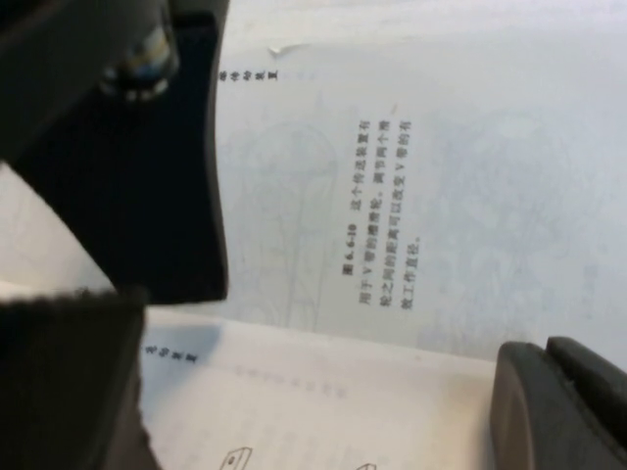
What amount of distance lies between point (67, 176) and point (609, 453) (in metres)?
0.088

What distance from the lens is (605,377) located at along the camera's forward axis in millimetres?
96

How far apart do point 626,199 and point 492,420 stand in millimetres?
58

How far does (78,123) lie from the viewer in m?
0.090

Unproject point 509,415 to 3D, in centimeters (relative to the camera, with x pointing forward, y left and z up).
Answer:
(10.2, -3.4, -3.0)

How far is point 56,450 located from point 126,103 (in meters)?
0.052

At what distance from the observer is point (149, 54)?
0.084 metres

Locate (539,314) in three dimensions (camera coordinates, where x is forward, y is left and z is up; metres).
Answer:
(0.130, -0.050, -0.016)

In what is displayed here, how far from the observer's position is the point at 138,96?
9.0cm

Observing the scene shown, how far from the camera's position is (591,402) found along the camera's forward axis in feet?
0.304

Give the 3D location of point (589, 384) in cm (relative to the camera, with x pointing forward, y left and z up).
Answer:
(9.5, -4.5, -2.3)

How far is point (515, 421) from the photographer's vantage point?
0.097 metres

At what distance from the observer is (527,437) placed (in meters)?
0.082

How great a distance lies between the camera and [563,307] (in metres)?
0.129

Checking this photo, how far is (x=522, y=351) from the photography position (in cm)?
10.8
